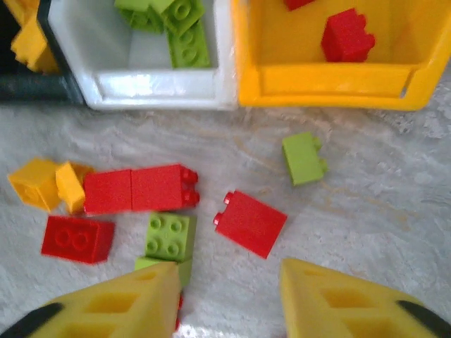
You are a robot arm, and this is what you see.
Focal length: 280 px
Direction in the image for moving the red brick at (x=347, y=35) to the green brick at (x=170, y=236)? Answer up or down.
down
If we want the gripper farther from the green brick at (x=170, y=236), do we nudge it right or left?
right
Need to move the gripper away from the red brick at (x=347, y=35) — which way sideways should it go?
left
